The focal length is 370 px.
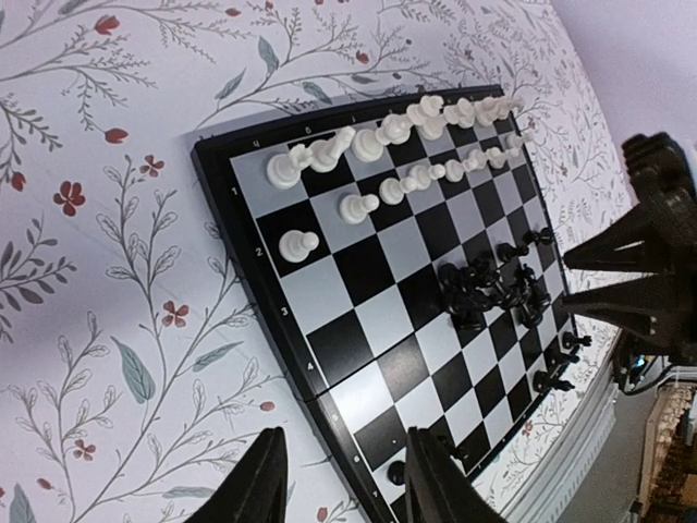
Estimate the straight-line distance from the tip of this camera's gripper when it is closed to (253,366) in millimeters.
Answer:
103

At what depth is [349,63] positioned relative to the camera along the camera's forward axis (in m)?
0.23

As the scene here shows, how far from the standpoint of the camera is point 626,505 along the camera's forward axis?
0.50 metres

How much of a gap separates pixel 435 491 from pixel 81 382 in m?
0.16

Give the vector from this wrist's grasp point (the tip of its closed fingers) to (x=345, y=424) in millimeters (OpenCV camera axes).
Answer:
(0, 40, 96)

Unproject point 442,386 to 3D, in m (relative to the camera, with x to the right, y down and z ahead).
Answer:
(0.063, 0.084, 0.226)

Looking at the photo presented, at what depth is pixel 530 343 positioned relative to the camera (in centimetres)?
28.1

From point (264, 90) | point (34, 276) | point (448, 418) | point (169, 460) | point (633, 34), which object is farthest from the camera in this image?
point (633, 34)

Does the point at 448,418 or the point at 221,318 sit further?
the point at 448,418

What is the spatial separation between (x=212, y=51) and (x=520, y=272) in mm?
275

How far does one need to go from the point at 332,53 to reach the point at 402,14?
0.10m

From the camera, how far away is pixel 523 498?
0.30m

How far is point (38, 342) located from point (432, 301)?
0.22 m

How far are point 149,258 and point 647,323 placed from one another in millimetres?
285

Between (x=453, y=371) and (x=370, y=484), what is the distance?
0.09m

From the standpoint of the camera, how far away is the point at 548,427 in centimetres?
32.2

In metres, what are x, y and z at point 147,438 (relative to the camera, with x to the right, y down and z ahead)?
(-0.098, 0.091, 0.152)

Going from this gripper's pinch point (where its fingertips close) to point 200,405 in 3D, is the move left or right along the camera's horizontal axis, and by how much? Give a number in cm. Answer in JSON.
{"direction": "left", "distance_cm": 7.3}

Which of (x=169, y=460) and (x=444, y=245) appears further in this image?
(x=444, y=245)

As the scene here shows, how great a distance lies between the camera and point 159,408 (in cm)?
15.7

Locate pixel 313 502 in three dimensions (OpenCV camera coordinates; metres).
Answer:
(-0.020, 0.149, 0.190)

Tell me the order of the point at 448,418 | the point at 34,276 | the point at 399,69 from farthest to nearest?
the point at 399,69, the point at 448,418, the point at 34,276

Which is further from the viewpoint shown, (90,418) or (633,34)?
(633,34)

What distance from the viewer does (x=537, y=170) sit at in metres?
0.34

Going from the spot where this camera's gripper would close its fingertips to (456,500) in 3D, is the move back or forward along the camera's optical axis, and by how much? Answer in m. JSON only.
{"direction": "back", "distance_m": 0.035}

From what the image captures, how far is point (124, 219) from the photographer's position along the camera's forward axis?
0.16 meters

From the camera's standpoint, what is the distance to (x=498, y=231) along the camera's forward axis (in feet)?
0.88
